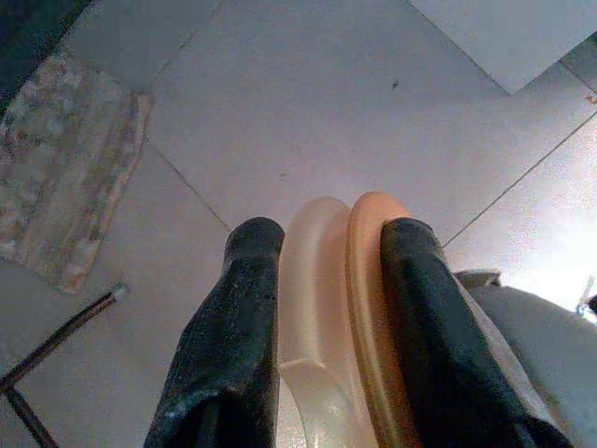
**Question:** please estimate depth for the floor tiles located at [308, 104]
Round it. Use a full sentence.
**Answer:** The image puts the floor tiles located at [308, 104] at a depth of 26 inches.

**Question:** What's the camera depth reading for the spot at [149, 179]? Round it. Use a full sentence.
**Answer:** The spot at [149, 179] sits 29 inches from the camera.

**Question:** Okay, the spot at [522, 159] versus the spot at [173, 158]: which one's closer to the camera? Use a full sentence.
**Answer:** Comparing how far the spot at [522, 159] and the spot at [173, 158] are from the camera, the nearer is the spot at [522, 159].

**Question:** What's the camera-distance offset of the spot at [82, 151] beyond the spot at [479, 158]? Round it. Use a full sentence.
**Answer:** The camera's distance to the spot at [82, 151] is greater than its distance to the spot at [479, 158] by 6 inches.

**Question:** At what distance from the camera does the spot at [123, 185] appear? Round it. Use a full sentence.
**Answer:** From the lens, the spot at [123, 185] is about 29 inches away.

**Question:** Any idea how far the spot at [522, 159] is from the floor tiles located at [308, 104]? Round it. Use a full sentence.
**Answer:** The floor tiles located at [308, 104] lie at a distance from the spot at [522, 159] of about 14 inches.

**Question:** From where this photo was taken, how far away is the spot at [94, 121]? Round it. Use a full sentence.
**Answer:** The distance between the camera and the spot at [94, 121] comes out to 30 inches.

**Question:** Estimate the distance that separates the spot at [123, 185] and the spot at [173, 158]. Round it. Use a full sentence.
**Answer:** In the real scene, the spot at [123, 185] and the spot at [173, 158] are separated by 5 inches, point to point.

